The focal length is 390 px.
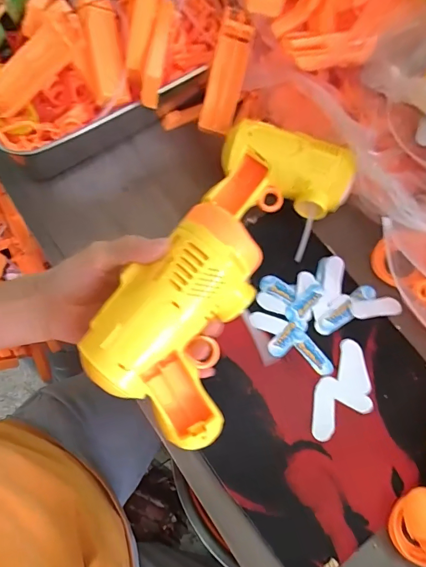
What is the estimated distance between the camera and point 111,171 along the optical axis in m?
0.49

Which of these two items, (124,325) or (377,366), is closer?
(124,325)

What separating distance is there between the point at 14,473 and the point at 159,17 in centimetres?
45.8

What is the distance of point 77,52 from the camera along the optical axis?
455 millimetres

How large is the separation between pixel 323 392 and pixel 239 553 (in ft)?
0.54

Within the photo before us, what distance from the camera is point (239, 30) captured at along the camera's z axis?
479 mm

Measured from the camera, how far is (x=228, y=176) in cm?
45.1

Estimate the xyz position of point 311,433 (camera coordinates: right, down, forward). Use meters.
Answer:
(0.091, 0.145, 0.350)

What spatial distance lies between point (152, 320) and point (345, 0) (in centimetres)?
39.0

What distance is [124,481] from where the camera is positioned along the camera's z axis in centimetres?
45.6

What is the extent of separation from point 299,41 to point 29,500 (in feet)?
1.58

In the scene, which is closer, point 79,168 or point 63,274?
point 63,274

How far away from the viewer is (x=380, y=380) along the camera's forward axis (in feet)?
1.26

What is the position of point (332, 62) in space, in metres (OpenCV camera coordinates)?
(0.111, -0.199, 0.463)

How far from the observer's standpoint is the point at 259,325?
0.40 m

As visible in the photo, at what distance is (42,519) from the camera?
0.812 ft

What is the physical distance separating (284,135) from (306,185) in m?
0.05

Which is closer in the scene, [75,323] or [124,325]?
[124,325]

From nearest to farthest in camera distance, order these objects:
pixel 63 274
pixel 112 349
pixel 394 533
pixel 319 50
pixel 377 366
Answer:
pixel 112 349 < pixel 63 274 < pixel 394 533 < pixel 377 366 < pixel 319 50

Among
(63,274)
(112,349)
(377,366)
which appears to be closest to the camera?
(112,349)

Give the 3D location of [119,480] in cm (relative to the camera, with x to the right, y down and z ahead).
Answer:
(-12.1, 25.8, 44.9)

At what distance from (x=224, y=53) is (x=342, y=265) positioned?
254 millimetres

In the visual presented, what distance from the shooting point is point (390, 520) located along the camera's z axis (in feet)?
1.03
